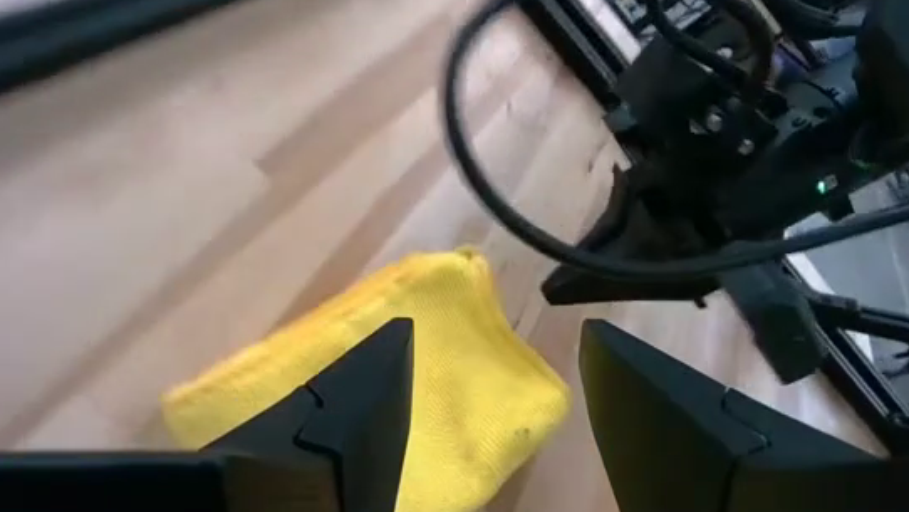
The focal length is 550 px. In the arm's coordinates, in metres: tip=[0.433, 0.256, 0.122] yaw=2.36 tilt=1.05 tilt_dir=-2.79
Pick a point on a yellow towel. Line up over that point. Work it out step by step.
Yellow towel: at (488, 390)
Going straight down, the gripper lands at: (271, 455)
Error right in the picture ≈ 0.084 m
Error up in the picture ≈ 0.034 m
Picture right, in the arm's axes = (cos(yaw), sin(yaw)) = (cos(2.36), sin(2.36)) = (-0.710, 0.704)
Picture up, in the arm's axes = (-sin(yaw), cos(yaw)) = (-0.704, -0.710)
Move = error right × picture right + error up × picture up = 0.084 × (-0.710, 0.704) + 0.034 × (-0.704, -0.710) = (-0.084, 0.035) m
Goal = tip + move = (0.433, 0.256) + (-0.084, 0.035) = (0.349, 0.291) m
Distance to move = √((-0.084)² + 0.035²) = 0.091 m
Lined up already (within 0.02 m)? 0.091 ≥ 0.02, so no
